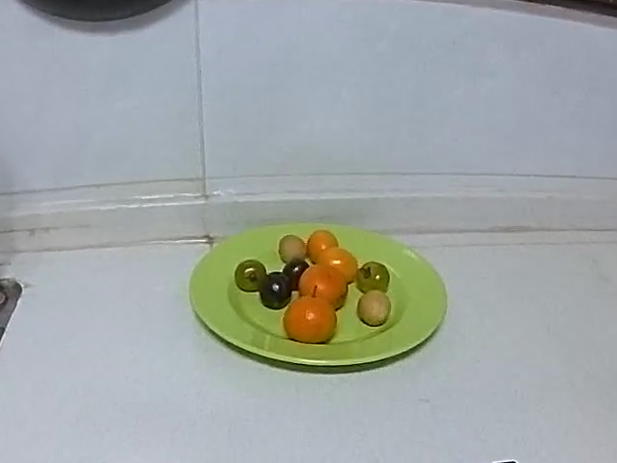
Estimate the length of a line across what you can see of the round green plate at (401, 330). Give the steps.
Actual size ≈ 22.1 cm
Edges: (189, 297), (447, 297)
Size in the image = 447 − 189 = 258 px
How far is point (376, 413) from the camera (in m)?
0.410
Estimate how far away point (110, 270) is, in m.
0.593
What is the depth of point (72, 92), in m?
0.559
